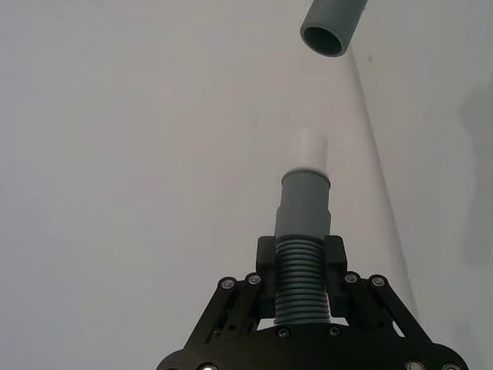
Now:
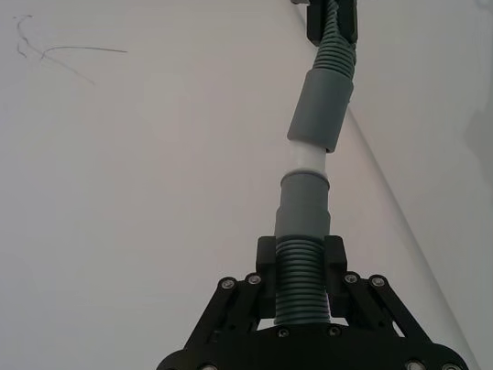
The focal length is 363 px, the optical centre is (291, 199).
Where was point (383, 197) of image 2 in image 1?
[381, 198]
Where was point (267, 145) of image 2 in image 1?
[283, 112]
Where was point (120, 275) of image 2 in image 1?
[101, 201]
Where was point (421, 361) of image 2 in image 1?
on the gripper
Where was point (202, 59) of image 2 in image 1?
[242, 3]
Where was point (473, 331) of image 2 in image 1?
hidden
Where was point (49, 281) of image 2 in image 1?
[26, 187]
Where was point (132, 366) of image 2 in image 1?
[91, 294]
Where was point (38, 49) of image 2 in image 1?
out of view
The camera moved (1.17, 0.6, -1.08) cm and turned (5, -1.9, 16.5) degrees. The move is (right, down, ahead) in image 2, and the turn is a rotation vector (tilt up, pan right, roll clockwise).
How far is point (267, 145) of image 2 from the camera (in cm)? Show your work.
Same point in image 1: (283, 112)
Lens distortion: small
Corrected for the turn = (283, 112) rotated by (-5, 1.9, -16.5) degrees = (275, 149)
Shift in x = 275 − 267 = 8 px, too small to triangulate
Depth ≈ 44.0 cm
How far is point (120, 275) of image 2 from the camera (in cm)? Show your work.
Same point in image 1: (101, 201)
Lens distortion: small
Corrected for the turn = (101, 201) rotated by (-5, 1.9, -16.5) degrees = (127, 284)
Shift in y = 284 − 275 = 9 px, too small to triangulate
Depth ≈ 36.5 cm
